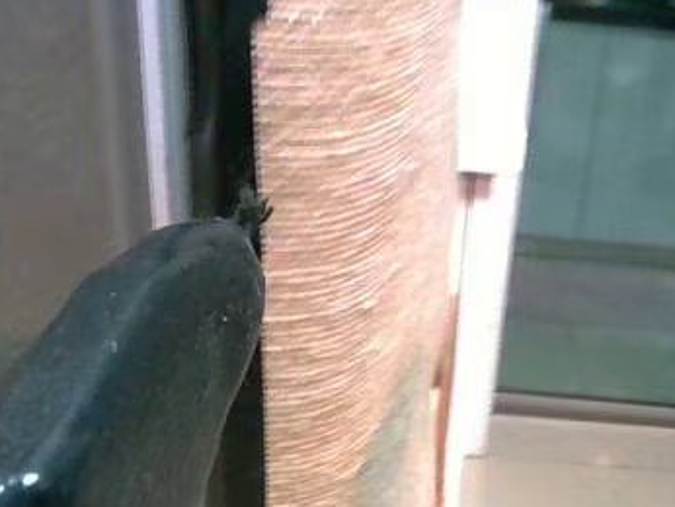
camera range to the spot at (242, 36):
0.131 m.
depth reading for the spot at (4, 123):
0.145 m.
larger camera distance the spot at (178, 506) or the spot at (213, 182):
The spot at (213, 182).
